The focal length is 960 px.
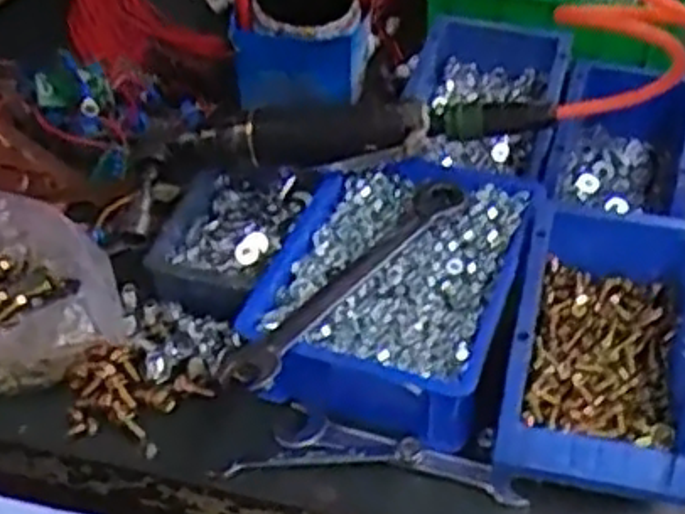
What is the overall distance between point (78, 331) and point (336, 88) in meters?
0.285

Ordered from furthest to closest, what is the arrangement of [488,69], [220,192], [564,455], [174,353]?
[488,69], [220,192], [174,353], [564,455]

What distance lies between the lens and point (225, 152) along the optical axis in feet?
2.132

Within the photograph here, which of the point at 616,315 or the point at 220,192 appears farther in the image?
the point at 220,192

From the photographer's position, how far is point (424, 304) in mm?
591

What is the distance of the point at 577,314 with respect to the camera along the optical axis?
60.5cm

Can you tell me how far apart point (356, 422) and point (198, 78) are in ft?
1.033

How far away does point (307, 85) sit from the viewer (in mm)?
739

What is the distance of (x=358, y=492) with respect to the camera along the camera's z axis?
550 mm

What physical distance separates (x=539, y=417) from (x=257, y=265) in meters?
0.214

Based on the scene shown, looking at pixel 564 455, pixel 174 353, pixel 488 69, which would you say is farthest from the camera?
pixel 488 69

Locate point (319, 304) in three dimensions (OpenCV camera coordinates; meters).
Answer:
(-0.013, 0.028, 0.559)

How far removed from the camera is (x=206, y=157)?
67.0cm

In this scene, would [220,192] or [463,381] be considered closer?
[463,381]

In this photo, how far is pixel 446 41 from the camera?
0.752 m

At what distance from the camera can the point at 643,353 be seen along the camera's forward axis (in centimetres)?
59.0

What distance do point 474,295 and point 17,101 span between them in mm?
375

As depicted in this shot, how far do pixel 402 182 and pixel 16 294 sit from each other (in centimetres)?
26.6

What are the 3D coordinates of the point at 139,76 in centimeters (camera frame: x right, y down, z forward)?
(-15.2, -13.5, 72.9)

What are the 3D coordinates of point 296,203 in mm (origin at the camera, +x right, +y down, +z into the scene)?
(-33, -38, 684)

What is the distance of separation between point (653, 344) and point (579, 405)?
70 millimetres

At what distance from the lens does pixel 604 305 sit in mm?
611
